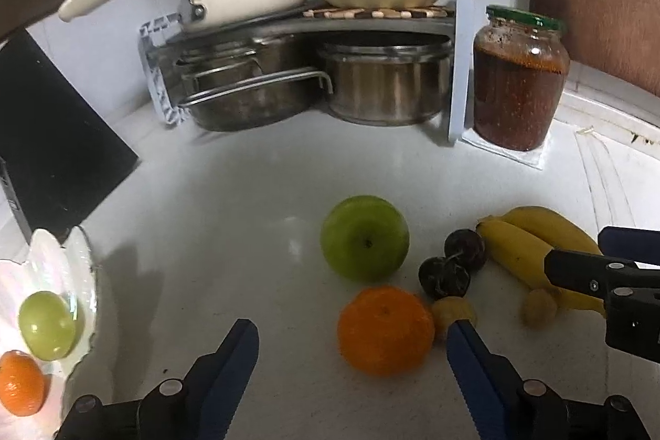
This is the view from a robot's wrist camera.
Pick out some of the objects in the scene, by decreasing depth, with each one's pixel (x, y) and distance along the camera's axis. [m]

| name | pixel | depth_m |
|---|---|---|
| stainless steel pot | [378, 78] | 0.299 |
| stainless steel pot | [234, 86] | 0.294 |
| glass jar | [521, 62] | 0.226 |
| dark purple plum | [465, 247] | 0.184 |
| yellow banana | [522, 253] | 0.176 |
| green apple | [364, 238] | 0.169 |
| dark purple plum | [439, 278] | 0.168 |
| small brown longan | [539, 310] | 0.155 |
| small brown longan | [445, 311] | 0.154 |

